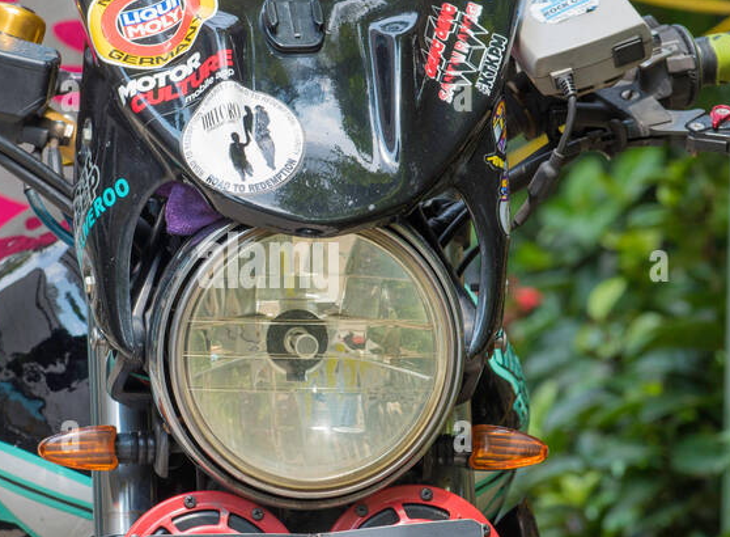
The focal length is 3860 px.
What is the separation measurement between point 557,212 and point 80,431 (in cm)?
458

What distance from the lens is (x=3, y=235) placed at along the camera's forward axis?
4313mm

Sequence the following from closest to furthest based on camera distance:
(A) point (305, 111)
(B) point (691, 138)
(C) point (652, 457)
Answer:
(A) point (305, 111), (B) point (691, 138), (C) point (652, 457)

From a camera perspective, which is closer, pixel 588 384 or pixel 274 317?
pixel 274 317

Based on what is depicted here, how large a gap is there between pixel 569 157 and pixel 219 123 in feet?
2.26

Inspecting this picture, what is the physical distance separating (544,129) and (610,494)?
105 inches

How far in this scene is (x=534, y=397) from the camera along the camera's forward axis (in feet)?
22.9

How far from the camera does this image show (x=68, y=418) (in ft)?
12.7

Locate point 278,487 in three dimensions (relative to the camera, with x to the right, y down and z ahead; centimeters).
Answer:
(-7, 18, 313)

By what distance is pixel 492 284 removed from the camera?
3.26 metres

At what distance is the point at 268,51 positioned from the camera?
10.4ft

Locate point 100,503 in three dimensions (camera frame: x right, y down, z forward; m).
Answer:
(-0.24, 0.21, 3.42)

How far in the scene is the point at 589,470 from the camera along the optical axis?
256 inches

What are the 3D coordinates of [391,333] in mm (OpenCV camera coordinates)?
(22, 53, 3146)

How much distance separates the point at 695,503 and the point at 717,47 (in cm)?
280

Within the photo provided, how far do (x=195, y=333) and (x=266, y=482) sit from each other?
0.45 feet

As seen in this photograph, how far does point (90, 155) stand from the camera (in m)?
3.33

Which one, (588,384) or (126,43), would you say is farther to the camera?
(588,384)

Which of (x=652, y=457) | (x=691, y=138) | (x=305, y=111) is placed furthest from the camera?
(x=652, y=457)

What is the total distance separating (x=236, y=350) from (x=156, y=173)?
0.57 ft

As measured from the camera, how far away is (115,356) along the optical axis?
10.9ft

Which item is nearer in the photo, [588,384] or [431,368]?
[431,368]

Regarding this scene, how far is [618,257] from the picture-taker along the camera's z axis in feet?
24.2
